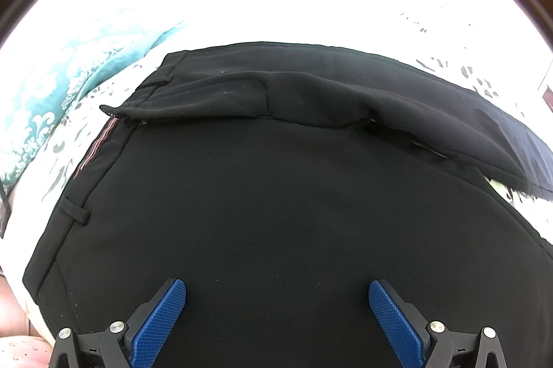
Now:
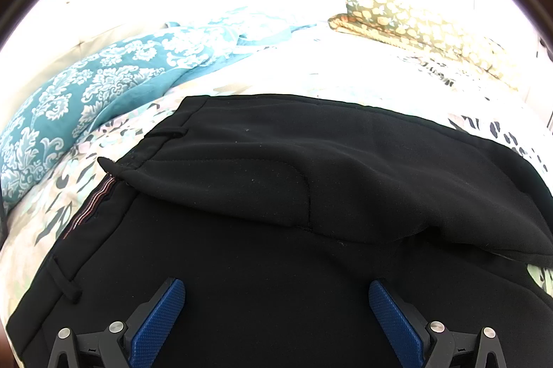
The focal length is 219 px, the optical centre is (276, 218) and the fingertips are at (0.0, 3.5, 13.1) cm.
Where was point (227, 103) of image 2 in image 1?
[205, 53]
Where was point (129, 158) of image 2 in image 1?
[126, 104]
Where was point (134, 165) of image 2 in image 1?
[131, 106]
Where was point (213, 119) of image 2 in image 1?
[195, 67]
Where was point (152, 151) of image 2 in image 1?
[145, 97]
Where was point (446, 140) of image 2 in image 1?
[406, 73]
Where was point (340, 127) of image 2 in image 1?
[303, 63]
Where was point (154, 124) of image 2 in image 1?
[142, 80]
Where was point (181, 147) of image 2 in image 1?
[169, 89]
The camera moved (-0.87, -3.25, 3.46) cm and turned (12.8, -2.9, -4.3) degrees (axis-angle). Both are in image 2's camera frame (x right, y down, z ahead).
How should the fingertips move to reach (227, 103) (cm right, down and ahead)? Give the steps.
Same point in image 1: (205, 53)
Lens distortion: too large to triangulate
Depth ≈ 21.9 cm
Right of the camera ≈ -5.5 cm
Down from the camera ≈ -13.0 cm
Offset = (right, down, depth) - fingertips = (-5.5, -13.0, 21.9) - (0.0, 3.5, 13.1) = (-5.5, -16.5, 8.8) cm
Would closing now pinch that exact spot? no
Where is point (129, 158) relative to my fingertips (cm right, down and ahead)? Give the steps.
Same point in image 1: (126, 104)
Lens distortion: too large to triangulate
Depth ≈ 14.7 cm
Right of the camera ≈ -12.2 cm
Down from the camera ≈ -5.0 cm
Offset = (right, down, depth) - fingertips = (-12.2, -5.0, 14.7) - (0.0, 3.5, 13.1) = (-12.2, -8.5, 1.6) cm
Would closing now pinch that exact spot? no
